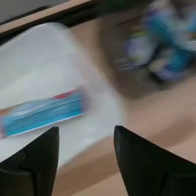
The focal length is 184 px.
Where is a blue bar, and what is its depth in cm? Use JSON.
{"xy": [39, 112], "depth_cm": 23.8}
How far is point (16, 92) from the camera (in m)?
0.260
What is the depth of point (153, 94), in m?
0.269
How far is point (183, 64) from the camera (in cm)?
25.6
